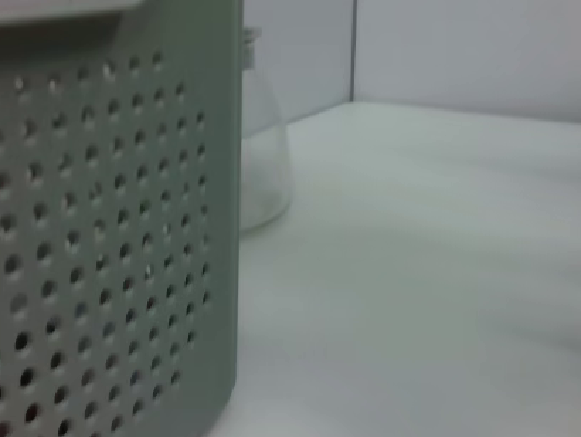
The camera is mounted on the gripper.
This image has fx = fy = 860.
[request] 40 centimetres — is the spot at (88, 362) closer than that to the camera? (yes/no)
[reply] Yes.
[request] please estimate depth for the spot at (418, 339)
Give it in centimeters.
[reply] 38.9 centimetres.
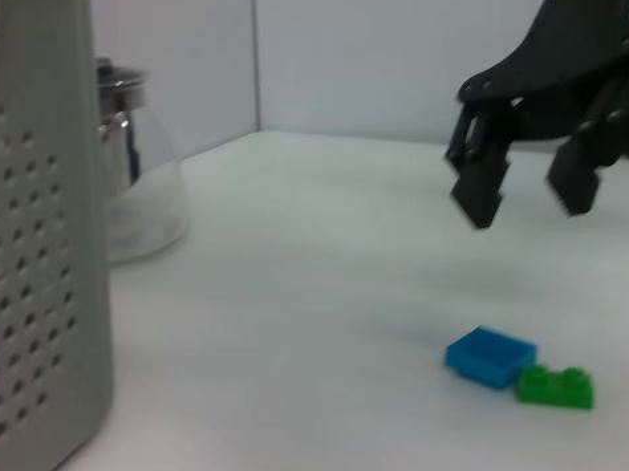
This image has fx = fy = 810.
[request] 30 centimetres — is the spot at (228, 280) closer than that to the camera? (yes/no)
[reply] No.
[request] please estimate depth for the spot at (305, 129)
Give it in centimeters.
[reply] 90.9 centimetres.
